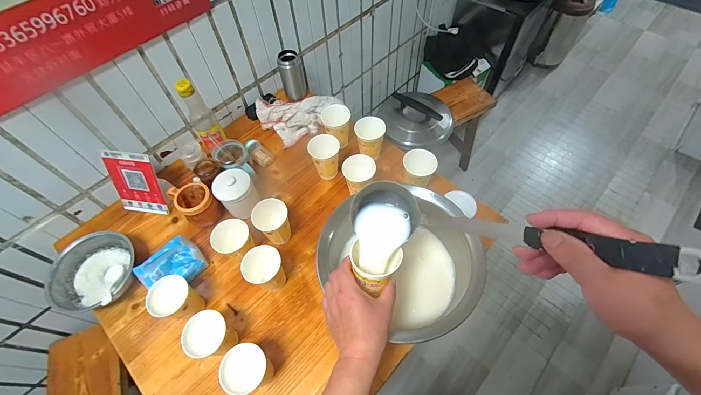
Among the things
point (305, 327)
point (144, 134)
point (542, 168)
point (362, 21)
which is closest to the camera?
point (305, 327)

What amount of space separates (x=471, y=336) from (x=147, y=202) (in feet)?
3.937

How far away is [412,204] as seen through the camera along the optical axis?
1.472ft

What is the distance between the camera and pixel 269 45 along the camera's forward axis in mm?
936

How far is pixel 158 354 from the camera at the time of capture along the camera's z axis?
0.669 m

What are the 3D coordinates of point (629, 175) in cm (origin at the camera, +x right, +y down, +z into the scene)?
(138.9, -11.2, 161.4)

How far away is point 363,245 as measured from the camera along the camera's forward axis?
18.16 inches

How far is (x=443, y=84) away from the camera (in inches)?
61.57

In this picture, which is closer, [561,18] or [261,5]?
[261,5]

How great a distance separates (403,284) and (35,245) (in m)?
0.887

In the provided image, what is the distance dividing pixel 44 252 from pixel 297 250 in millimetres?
644

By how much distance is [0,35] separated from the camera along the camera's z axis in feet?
1.774

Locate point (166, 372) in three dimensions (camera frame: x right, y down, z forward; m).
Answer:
(-0.371, 0.352, 0.652)

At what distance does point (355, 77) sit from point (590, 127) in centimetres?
137.3

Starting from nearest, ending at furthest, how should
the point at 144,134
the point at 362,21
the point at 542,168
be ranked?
the point at 144,134 < the point at 362,21 < the point at 542,168

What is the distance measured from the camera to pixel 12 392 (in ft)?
3.262

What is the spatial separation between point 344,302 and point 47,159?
0.741 meters

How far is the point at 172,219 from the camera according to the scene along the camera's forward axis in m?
0.824

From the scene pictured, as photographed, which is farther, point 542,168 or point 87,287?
point 542,168

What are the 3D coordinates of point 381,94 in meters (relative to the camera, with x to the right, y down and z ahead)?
(0.147, -0.486, 1.530)

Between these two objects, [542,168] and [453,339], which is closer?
[453,339]

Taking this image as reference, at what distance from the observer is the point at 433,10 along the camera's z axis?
1442 mm

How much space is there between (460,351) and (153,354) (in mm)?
1039
